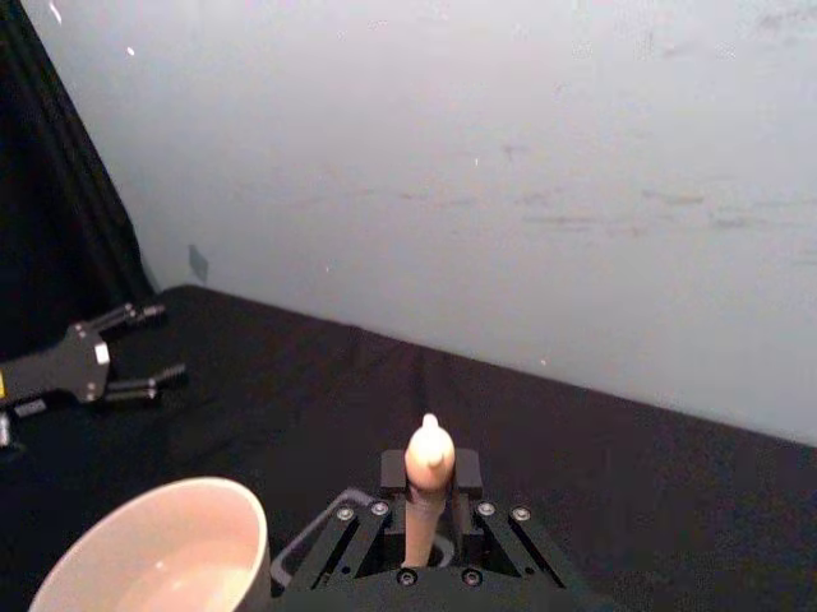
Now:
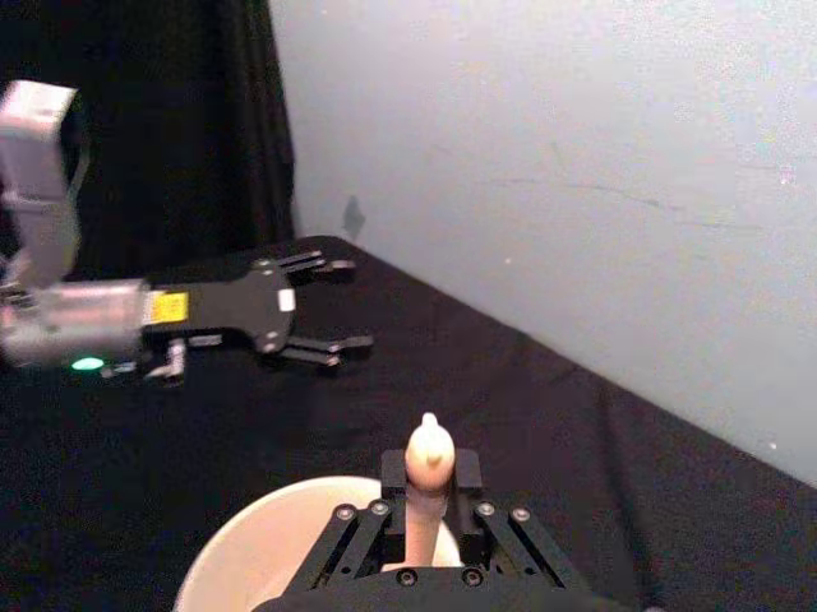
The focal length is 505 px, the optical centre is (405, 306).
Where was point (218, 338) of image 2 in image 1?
[42, 402]
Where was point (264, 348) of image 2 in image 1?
[86, 399]
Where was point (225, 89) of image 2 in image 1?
[38, 168]
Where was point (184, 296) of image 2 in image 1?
[4, 372]
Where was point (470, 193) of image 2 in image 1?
[282, 218]
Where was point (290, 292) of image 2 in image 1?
[104, 346]
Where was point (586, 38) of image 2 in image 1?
[322, 77]
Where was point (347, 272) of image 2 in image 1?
[160, 316]
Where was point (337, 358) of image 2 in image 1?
[156, 391]
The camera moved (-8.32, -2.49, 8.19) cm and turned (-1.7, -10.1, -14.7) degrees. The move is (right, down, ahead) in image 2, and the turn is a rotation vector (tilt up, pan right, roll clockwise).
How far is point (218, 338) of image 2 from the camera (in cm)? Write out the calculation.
Same point in image 1: (42, 402)
Lens distortion: small
Without the rotation = (42, 402) rotated by (1.7, 10.1, 14.7) degrees = (154, 303)
Parallax in x = 154 - 218 = -64 px
Pixels from centre = 154 - 405 = -251 px
Depth = (focal length × move right - pixels from centre × move ahead) / parallax = (505 × (-8.32) - (-251) × 8.19) / (-64) = (-4201.6 - (-2055.69)) / (-64) = -2145.91 / (-64) = 33.5 cm
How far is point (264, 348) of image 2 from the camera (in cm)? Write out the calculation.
Same point in image 1: (86, 399)
Lens distortion: small
Without the rotation = (86, 399) rotated by (1.7, 10.1, 14.7) degrees = (189, 311)
Parallax in x = 189 - 264 = -75 px
Pixels from centre = 189 - 405 = -216 px
Depth = (focal length × move right - pixels from centre × move ahead) / parallax = (505 × (-8.32) - (-216) × 8.19) / (-75) = (-4201.6 - (-1769.04)) / (-75) = -2432.56 / (-75) = 32.4 cm
